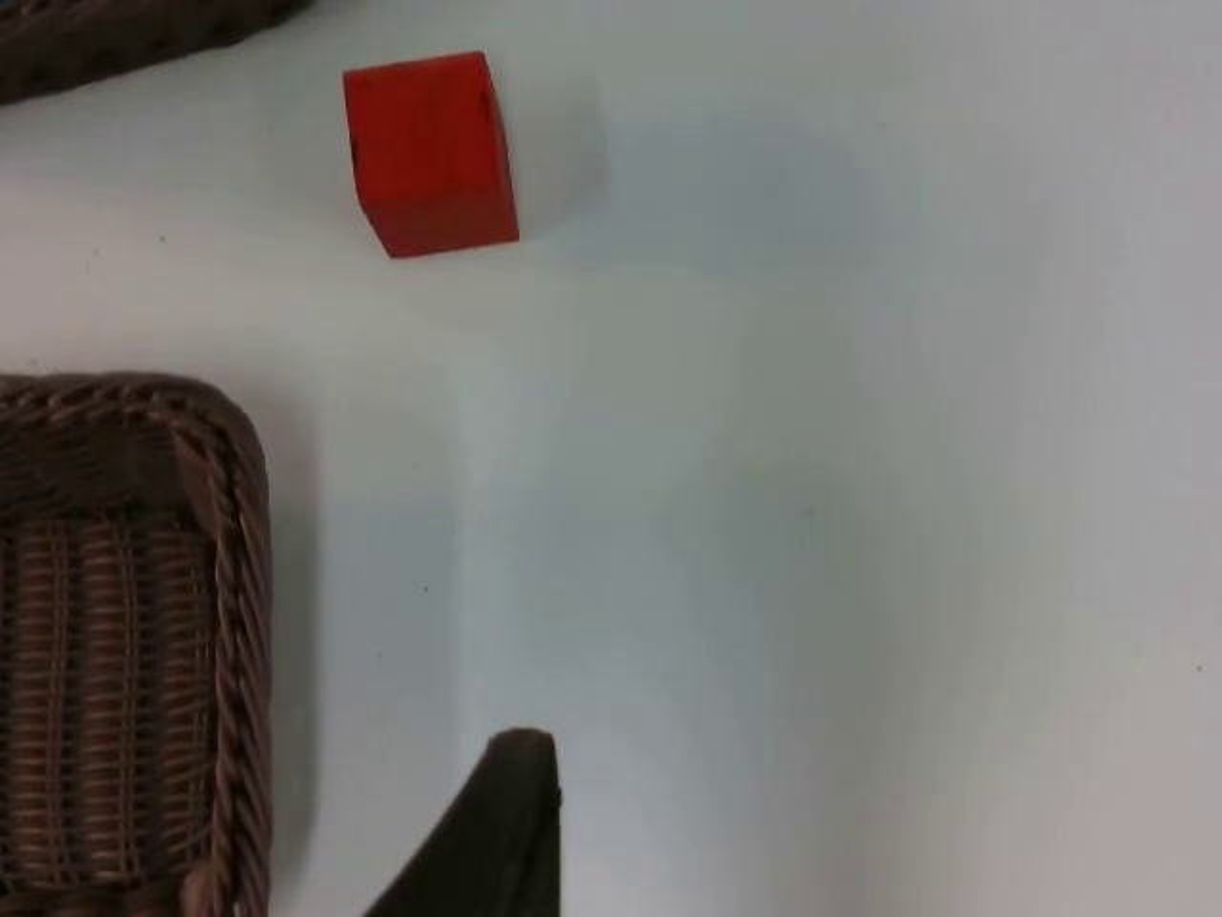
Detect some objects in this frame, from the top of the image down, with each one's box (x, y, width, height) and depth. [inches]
1. red cube: [344, 52, 175, 206], 15.6 in
2. brown wicker basket: [0, 374, 271, 543], 16.1 in

